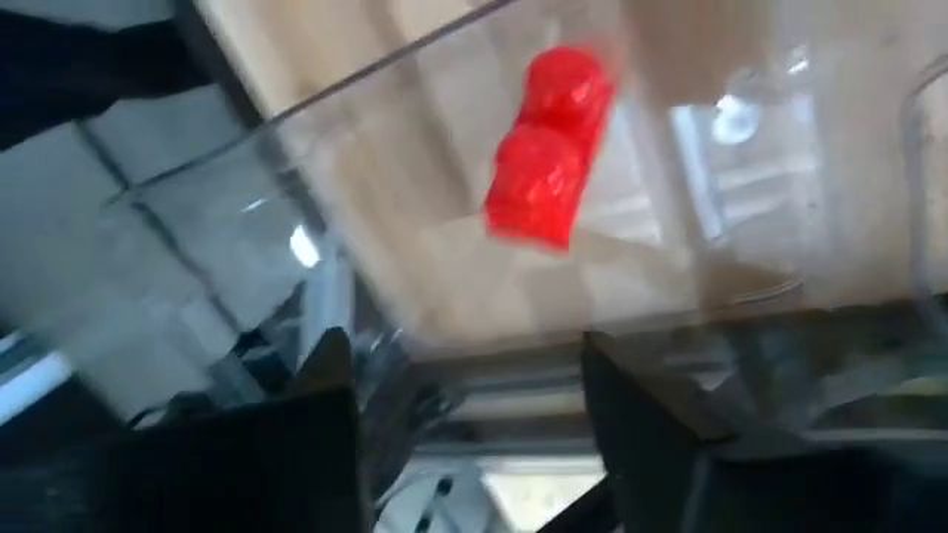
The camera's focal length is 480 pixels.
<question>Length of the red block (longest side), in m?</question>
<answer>Approximately 0.074 m.</answer>
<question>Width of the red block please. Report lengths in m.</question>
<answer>Approximately 0.033 m.</answer>
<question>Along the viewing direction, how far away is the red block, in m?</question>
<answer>Approximately 0.166 m.</answer>
